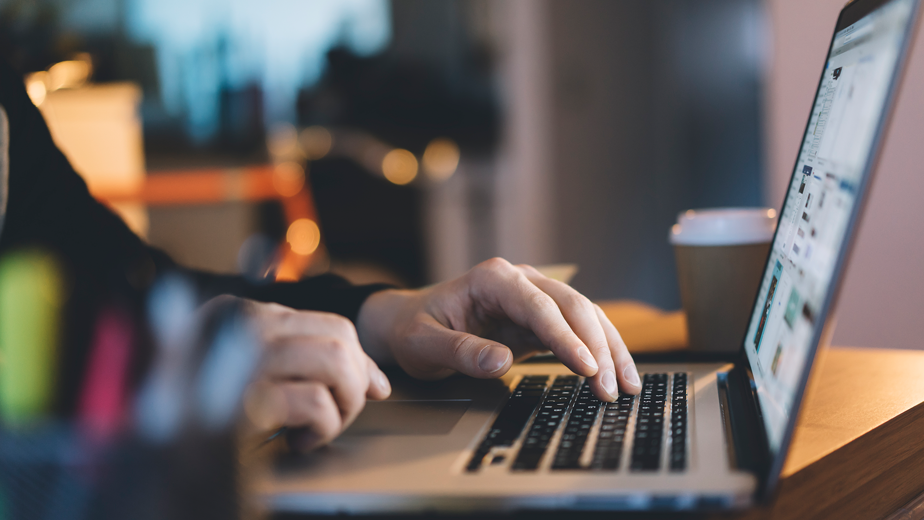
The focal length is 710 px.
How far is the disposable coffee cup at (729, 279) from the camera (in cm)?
73.9
